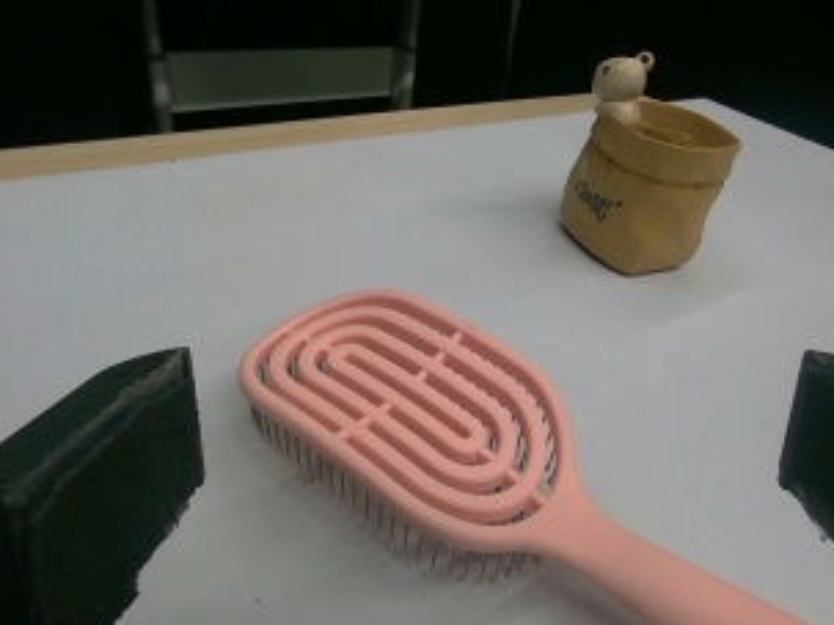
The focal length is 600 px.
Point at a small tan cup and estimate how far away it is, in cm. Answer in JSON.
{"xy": [650, 172], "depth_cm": 30.4}
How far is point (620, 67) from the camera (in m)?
0.313
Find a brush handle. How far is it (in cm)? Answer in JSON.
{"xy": [714, 620], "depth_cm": 15.4}
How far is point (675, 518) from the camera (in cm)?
21.2
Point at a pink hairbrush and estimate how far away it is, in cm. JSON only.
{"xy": [414, 411], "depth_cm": 18.6}
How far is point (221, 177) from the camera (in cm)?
36.7
